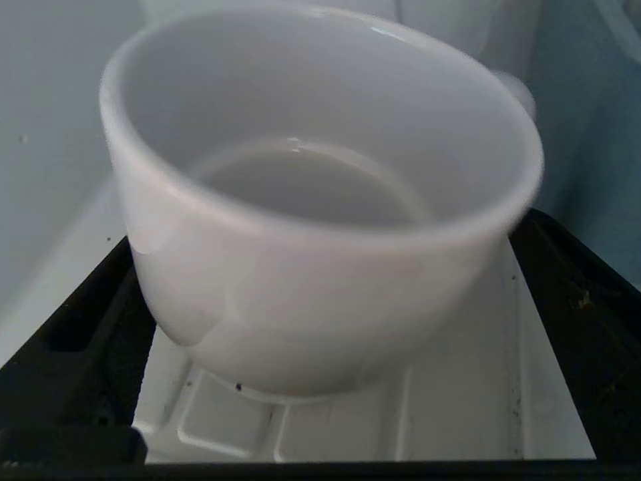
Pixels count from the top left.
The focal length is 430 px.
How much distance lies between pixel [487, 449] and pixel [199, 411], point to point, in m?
0.08 m.
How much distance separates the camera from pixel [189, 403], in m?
0.13 m.
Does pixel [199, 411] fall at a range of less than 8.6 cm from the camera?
No.
